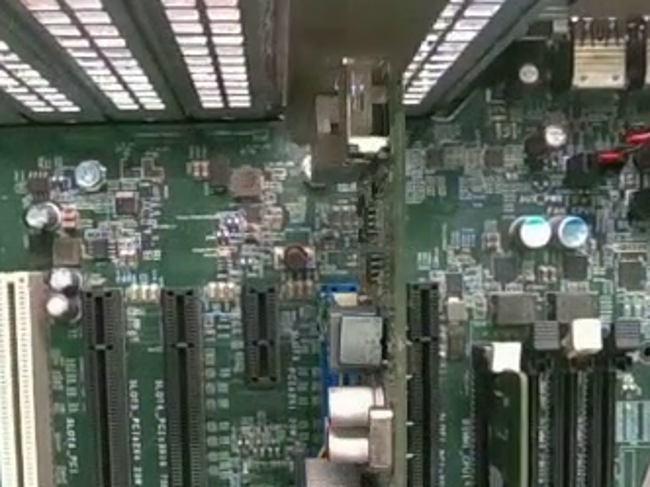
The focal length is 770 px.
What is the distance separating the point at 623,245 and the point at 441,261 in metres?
0.049

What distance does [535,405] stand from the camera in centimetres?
20.1

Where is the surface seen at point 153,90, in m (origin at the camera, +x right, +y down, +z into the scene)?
(-0.038, -0.033, 0.173)

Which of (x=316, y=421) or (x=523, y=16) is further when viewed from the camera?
(x=316, y=421)

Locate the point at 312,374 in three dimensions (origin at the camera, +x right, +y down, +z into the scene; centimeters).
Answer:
(-0.3, 3.5, 20.0)

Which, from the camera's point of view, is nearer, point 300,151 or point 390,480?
point 390,480

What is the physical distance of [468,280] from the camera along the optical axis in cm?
20.5

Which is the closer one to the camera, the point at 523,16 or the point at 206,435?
the point at 523,16

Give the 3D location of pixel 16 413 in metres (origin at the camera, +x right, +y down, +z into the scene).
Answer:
(-0.076, 0.042, 0.184)

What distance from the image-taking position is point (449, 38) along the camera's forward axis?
14.2cm

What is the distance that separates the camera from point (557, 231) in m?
0.199

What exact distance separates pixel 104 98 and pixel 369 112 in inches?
3.01

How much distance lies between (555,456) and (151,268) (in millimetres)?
117

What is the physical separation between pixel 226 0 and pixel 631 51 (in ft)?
0.386

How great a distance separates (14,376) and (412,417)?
0.331ft

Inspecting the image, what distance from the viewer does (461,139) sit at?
207 mm

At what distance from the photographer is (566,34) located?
19.5 cm

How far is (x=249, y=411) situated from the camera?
7.83 inches

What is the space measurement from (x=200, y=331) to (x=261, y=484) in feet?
0.143

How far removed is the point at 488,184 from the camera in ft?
0.677

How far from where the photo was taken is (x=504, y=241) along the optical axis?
8.11 inches
